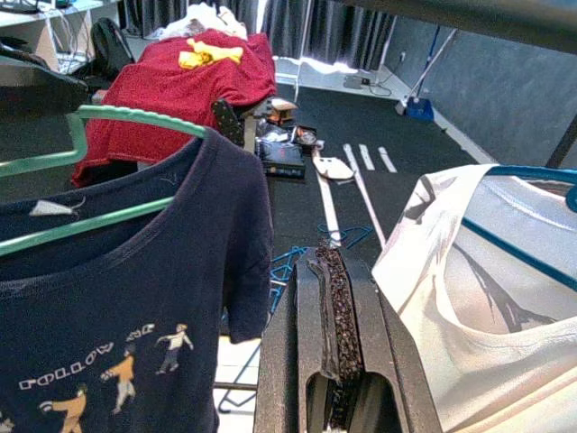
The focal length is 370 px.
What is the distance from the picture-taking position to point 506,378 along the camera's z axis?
10.62 inches

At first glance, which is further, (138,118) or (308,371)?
(138,118)

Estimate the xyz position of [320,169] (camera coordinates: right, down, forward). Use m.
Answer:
(0.144, -0.211, 1.671)

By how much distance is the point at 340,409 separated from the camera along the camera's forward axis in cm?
7.1

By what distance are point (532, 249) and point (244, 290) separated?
298mm

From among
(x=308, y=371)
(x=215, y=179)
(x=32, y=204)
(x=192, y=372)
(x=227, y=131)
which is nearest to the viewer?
(x=308, y=371)

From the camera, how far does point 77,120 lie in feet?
0.74

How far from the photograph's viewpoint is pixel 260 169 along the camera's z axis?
362 millimetres

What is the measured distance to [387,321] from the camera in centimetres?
7.8

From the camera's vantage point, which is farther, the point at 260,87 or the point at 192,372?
the point at 260,87

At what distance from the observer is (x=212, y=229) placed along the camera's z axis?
0.33 m

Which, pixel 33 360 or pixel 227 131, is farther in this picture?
pixel 227 131

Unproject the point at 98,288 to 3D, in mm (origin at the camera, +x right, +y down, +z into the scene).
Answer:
(-146, 56, 278)

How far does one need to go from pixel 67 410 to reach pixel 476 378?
1.147 ft

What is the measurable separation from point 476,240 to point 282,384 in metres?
0.29

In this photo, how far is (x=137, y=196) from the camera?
28.8 cm

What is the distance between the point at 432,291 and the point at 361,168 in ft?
4.92

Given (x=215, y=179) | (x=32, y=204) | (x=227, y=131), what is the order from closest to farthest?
1. (x=32, y=204)
2. (x=215, y=179)
3. (x=227, y=131)

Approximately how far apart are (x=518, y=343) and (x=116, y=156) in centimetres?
122.8

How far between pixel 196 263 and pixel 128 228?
2.81 inches

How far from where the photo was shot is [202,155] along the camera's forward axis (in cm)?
29.7

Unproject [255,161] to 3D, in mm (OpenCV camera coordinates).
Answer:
(-32, -53, 354)

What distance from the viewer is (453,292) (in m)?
0.33
